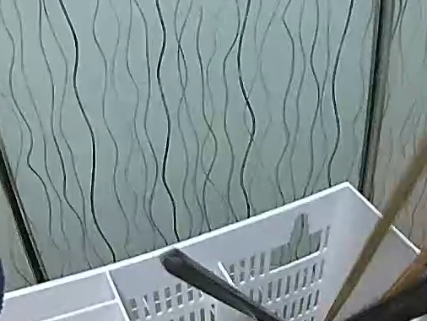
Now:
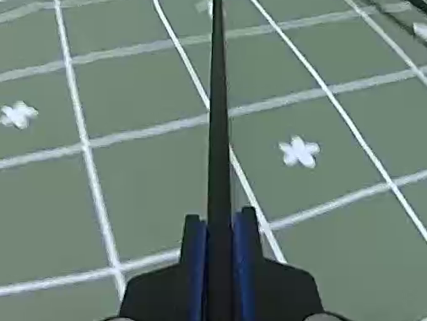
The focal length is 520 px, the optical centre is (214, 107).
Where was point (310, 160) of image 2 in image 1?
out of view
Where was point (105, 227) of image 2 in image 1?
out of view
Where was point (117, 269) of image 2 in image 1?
out of view
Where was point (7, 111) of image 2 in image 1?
out of view
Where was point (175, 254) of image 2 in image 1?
out of view
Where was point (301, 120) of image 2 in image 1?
out of view
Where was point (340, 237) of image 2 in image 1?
out of view
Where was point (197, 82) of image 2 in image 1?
out of view
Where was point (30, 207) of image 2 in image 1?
out of view
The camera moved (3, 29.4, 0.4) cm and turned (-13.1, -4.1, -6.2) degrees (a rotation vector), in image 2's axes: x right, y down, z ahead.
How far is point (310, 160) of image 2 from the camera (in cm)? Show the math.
Match in image 1: out of view, so can't triangulate
Depth by eye ≈ 18.1 cm
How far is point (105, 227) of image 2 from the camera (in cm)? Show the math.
Match in image 1: out of view, so can't triangulate
Depth by eye ≈ 15.8 cm
